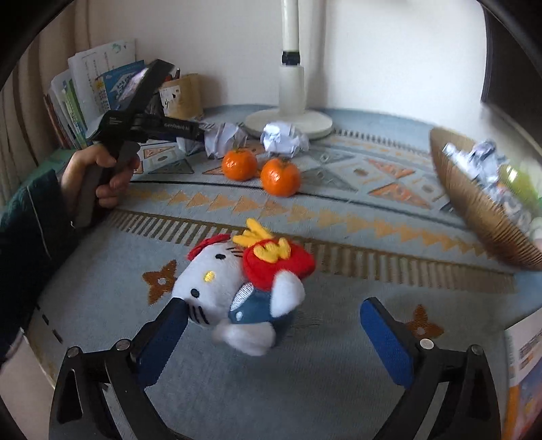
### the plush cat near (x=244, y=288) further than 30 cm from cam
no

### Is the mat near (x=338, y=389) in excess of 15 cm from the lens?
no

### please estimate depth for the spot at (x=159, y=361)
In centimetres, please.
about 6.8 cm

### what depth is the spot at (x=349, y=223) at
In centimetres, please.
about 18.7 cm

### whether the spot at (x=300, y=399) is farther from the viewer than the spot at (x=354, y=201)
no

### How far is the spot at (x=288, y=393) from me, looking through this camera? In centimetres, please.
about 10.0 cm

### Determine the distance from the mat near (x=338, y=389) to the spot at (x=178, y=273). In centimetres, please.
about 14.6 cm

